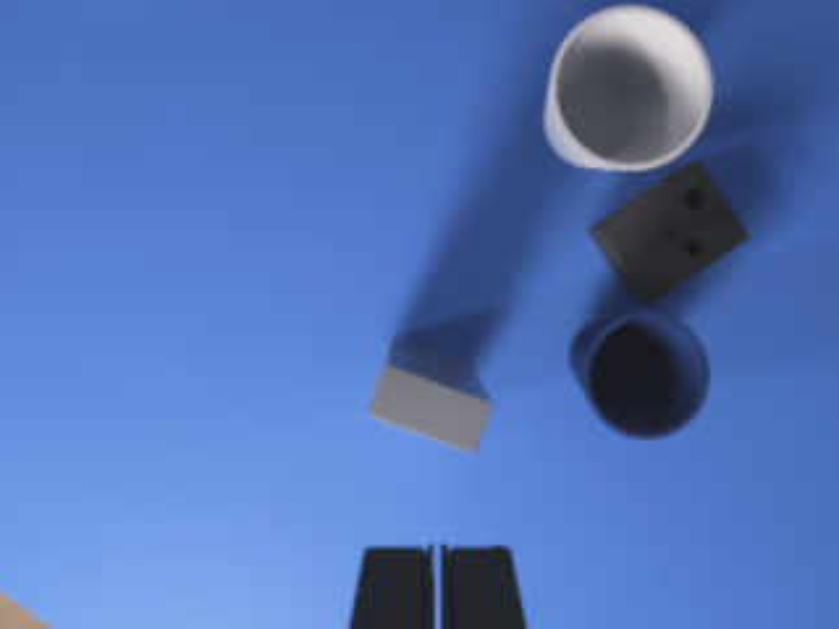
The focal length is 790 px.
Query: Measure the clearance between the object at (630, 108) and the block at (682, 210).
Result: 0.023 meters.
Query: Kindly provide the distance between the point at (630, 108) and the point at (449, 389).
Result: 0.235 meters.
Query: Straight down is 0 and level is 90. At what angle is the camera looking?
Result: 4 deg.
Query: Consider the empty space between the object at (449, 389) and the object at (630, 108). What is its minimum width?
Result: 0.132 meters.
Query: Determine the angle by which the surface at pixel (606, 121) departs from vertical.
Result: 90 deg.
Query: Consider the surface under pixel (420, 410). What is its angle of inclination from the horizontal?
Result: 0 deg.
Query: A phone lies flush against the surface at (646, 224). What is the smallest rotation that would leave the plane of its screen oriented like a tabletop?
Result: 0 deg.
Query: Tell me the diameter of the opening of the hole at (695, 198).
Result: 0.013 meters.
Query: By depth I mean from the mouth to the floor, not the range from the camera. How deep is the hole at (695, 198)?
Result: 0.019 meters.
